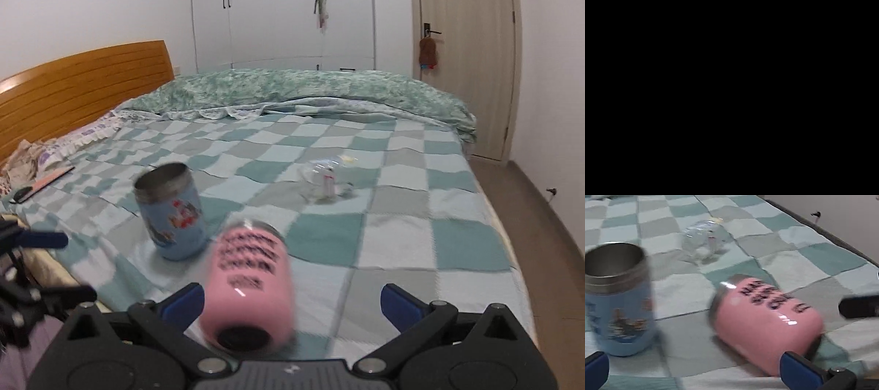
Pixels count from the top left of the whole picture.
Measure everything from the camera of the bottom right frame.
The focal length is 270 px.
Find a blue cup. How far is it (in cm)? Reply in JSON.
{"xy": [617, 299], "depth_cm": 24.8}
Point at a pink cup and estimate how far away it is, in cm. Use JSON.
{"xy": [765, 322], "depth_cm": 24.5}
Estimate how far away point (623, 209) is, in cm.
78.9
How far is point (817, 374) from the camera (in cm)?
10.3
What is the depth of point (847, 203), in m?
1.49
